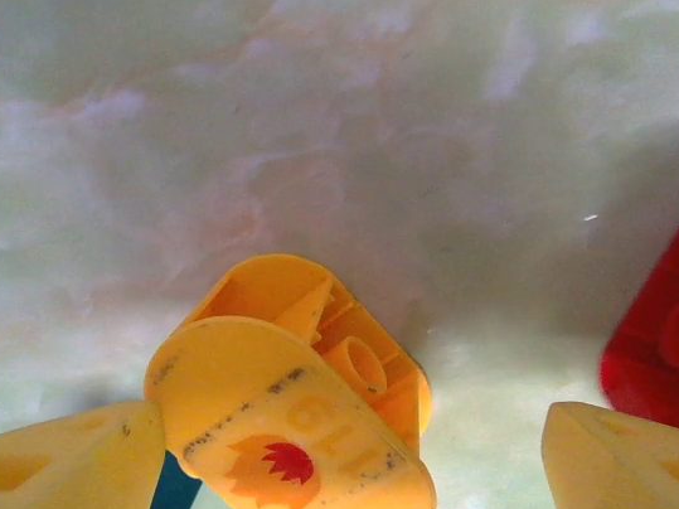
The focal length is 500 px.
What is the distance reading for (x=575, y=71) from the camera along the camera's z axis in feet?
0.30

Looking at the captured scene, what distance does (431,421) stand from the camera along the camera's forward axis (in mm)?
125

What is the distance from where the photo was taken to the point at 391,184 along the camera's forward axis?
10.4 centimetres

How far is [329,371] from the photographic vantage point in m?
0.08

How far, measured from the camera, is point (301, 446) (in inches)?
3.55

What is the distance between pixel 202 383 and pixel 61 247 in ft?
0.19

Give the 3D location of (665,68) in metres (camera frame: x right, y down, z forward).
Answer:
(0.061, -0.035, 0.089)

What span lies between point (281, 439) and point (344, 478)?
0.01 m

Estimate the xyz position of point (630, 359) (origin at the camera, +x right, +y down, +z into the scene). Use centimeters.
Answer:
(6.0, 2.2, 10.2)

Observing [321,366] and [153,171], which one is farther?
[153,171]

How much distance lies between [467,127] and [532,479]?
91 mm

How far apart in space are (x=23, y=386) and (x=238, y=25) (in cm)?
11.3

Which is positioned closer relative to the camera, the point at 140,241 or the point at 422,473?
the point at 422,473

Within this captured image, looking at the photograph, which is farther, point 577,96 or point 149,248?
point 149,248

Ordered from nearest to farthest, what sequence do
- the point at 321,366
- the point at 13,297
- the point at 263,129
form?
the point at 321,366, the point at 263,129, the point at 13,297

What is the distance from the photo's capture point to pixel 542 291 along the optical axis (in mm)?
108

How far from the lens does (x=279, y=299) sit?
108 mm

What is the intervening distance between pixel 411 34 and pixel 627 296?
0.07m

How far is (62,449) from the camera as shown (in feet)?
0.23

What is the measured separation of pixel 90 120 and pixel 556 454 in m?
0.12

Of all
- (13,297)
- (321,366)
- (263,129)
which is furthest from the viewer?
(13,297)

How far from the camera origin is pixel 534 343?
0.11 m

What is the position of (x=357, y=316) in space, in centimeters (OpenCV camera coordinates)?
(0.4, 1.4, 11.1)
